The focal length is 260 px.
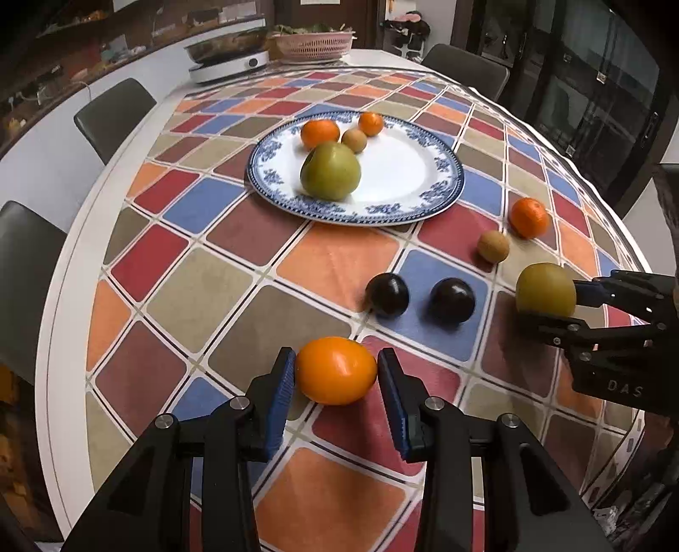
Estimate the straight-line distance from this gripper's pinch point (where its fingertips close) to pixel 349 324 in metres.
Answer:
0.03

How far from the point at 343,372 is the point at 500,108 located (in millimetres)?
685

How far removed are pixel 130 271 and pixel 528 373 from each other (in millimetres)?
324

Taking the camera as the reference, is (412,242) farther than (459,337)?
Yes

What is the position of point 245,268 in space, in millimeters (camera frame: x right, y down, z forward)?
(-65, -14, 178)

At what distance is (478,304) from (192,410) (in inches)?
7.83

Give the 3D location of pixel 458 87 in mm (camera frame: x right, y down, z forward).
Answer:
(315, -521, 472)

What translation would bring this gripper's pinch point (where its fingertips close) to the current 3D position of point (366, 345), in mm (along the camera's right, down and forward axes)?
(18, -1, 20)

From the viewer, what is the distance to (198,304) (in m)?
0.16

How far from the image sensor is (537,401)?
0.13 meters

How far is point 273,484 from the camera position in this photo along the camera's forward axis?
0.356ft

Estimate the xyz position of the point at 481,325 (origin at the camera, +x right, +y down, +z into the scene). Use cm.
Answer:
(9.8, 2.5, 15.6)

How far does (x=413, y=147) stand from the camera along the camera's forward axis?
258mm

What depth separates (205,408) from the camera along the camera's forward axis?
12.8 cm

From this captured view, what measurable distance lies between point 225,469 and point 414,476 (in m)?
0.11

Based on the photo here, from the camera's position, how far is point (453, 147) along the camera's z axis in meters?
0.28

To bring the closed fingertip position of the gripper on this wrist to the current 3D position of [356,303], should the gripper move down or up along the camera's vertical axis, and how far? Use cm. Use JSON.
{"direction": "up", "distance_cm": 2.5}

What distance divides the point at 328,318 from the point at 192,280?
0.348ft

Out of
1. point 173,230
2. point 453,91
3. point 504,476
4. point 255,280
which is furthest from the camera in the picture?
point 453,91

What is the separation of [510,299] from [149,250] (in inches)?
11.91

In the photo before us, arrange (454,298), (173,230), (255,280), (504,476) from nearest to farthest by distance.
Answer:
(504,476)
(454,298)
(255,280)
(173,230)

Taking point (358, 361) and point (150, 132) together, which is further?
point (150, 132)

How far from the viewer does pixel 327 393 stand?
3.87 inches

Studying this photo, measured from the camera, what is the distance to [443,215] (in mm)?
207

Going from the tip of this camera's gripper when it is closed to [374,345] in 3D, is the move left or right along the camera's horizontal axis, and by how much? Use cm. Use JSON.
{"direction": "right", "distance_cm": 2.3}

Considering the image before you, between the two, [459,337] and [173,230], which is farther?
[173,230]

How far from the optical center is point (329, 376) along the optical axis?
98 millimetres
